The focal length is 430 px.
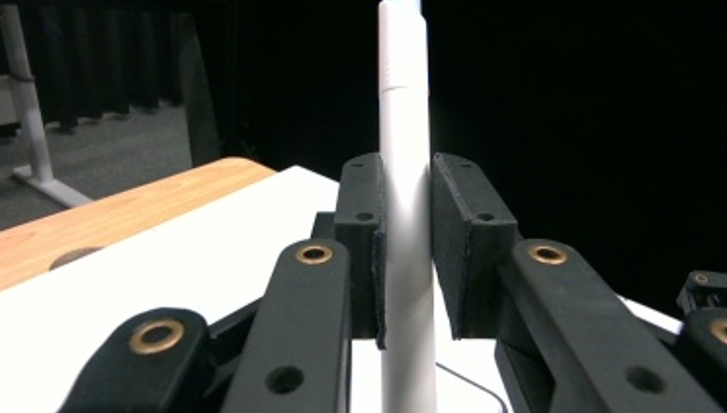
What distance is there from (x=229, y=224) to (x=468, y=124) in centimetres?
43.2

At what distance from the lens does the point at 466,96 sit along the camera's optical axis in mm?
665

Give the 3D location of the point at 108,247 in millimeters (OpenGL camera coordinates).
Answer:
(-197, -32, -333)

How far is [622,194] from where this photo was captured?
0.548 metres

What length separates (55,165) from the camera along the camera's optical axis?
68.75 inches

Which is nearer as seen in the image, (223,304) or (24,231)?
(223,304)

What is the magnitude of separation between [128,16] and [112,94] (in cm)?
39.1

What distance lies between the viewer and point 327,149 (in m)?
1.018

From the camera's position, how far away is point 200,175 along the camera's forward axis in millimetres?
498

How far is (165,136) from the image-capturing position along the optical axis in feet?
7.177

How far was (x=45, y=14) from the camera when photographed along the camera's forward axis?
70.25 inches

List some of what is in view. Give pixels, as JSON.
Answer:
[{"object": "pen", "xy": [405, 173]}]

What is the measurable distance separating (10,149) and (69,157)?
0.829 feet

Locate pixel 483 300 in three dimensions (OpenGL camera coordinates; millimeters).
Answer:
(24, -19, -84)

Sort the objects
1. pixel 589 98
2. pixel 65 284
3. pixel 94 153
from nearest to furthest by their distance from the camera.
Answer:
1. pixel 65 284
2. pixel 589 98
3. pixel 94 153

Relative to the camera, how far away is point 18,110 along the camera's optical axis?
4.608 feet

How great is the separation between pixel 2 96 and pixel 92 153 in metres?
0.516

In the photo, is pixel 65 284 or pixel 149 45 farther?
pixel 149 45
